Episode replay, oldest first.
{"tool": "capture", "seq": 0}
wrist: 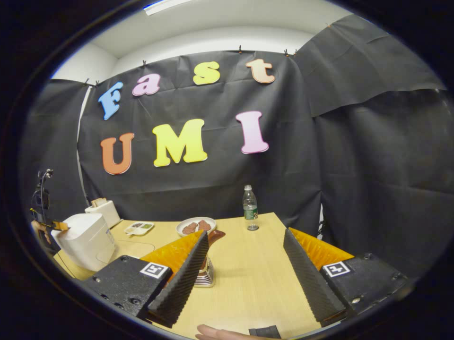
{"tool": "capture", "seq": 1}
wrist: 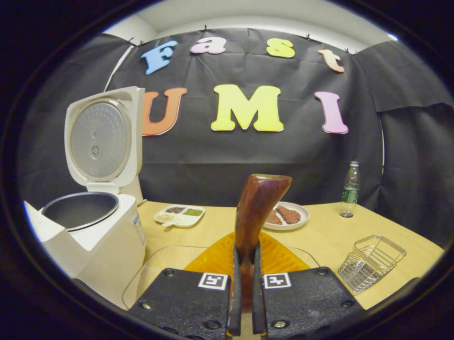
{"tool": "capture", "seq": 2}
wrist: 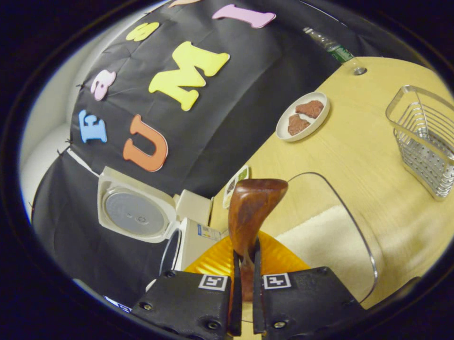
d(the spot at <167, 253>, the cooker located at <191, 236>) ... 148 mm
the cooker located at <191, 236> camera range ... 259 mm
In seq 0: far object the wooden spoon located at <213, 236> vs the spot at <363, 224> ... the spot at <363, 224>
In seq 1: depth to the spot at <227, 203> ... 692 mm
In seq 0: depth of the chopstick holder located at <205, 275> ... 291 mm
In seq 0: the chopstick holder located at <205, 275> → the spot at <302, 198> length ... 837 mm
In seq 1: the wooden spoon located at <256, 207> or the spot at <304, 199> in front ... the wooden spoon located at <256, 207>
